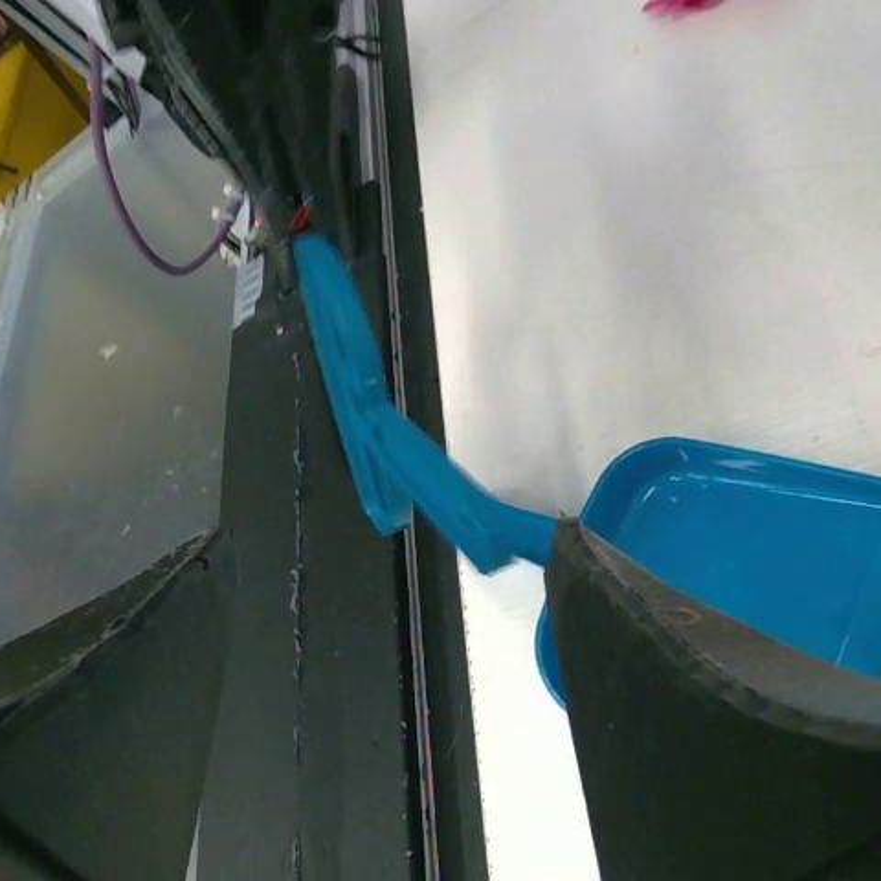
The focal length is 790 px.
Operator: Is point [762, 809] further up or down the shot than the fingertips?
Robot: down
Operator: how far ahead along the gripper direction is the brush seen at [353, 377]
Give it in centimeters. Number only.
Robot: 8.6
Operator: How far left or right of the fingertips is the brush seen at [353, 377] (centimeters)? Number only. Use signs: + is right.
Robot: -1.0
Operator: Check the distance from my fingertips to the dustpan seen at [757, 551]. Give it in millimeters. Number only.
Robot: 200
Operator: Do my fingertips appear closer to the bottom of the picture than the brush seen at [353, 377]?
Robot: yes
